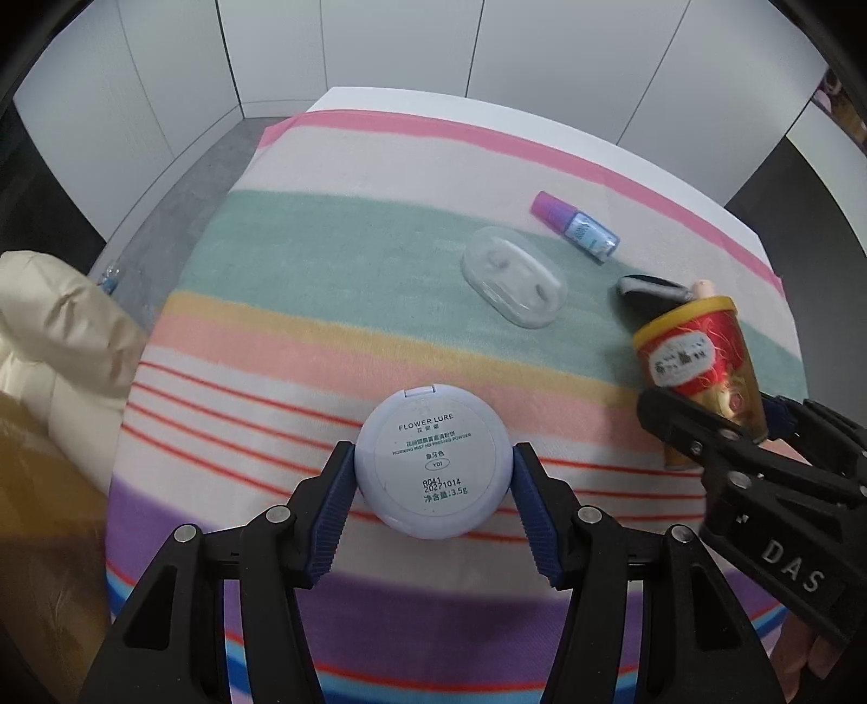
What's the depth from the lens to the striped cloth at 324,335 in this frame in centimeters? 14.6 cm
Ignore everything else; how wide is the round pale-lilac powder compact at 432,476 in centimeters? 5.5 cm
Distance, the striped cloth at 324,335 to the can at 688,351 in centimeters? 16.1 cm
